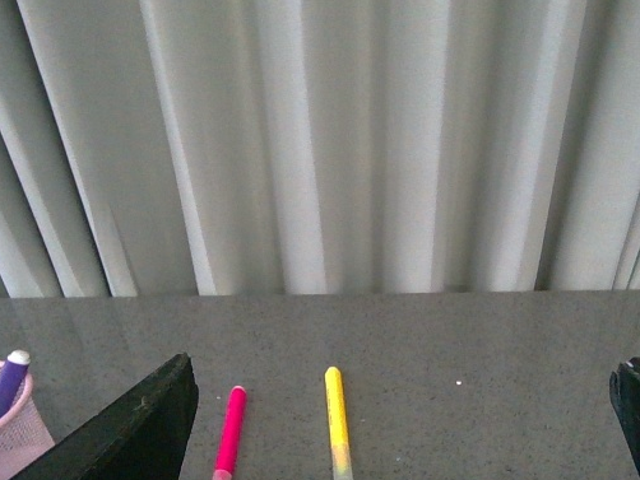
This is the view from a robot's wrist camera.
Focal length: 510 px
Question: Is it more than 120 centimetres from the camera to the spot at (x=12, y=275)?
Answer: nope

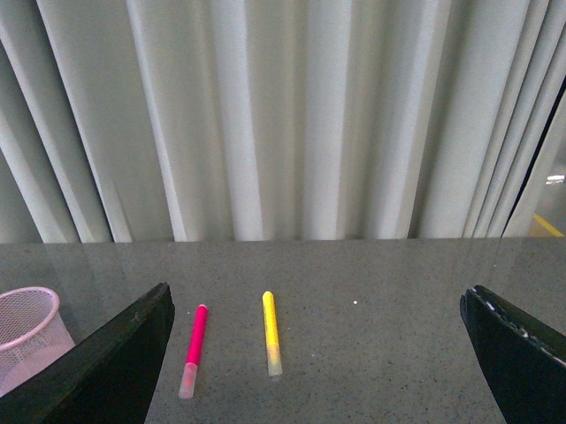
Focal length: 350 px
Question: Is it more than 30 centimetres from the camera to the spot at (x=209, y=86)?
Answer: yep

